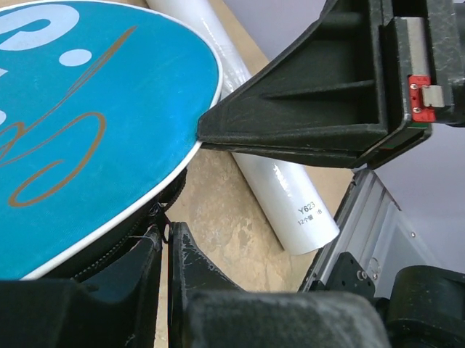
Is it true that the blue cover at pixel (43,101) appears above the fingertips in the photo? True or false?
True
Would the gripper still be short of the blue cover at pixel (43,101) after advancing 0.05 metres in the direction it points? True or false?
True
